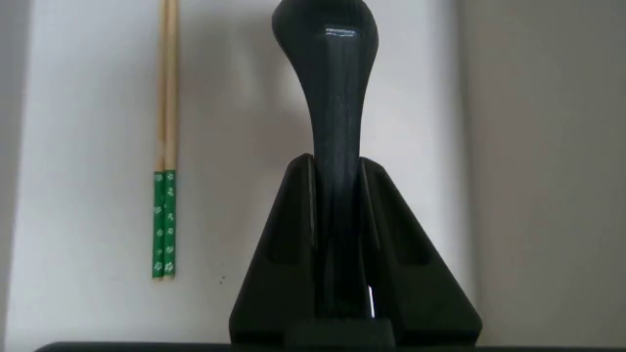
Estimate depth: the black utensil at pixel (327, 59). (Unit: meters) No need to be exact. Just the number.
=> 0.13
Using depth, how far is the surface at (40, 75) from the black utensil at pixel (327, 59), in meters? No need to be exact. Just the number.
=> 0.21
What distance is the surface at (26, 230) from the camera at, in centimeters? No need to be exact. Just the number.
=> 21
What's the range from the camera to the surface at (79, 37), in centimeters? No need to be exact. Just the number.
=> 22
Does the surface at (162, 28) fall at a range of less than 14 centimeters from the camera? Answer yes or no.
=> No.
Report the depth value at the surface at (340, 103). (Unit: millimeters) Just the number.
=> 130
